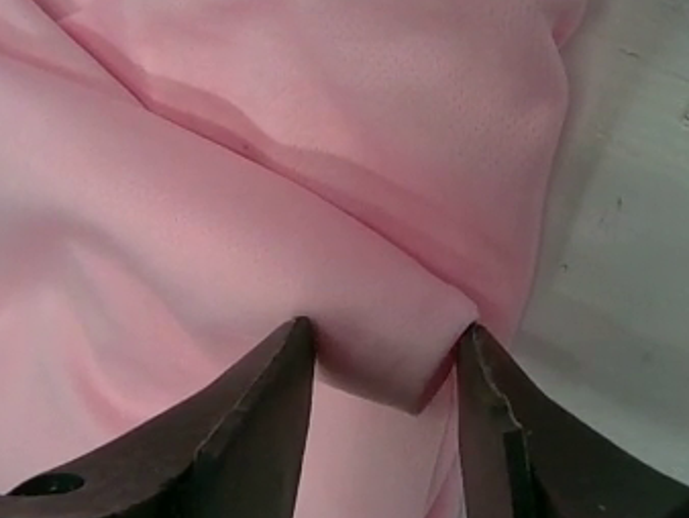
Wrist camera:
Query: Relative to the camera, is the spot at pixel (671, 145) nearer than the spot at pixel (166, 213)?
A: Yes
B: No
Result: A: Yes
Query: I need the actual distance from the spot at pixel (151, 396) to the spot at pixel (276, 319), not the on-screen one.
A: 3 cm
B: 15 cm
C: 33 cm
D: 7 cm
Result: D: 7 cm
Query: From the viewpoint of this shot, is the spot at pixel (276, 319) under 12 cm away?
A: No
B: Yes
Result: A: No
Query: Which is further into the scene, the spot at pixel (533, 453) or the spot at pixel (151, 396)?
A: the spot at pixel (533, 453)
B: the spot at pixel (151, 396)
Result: B: the spot at pixel (151, 396)
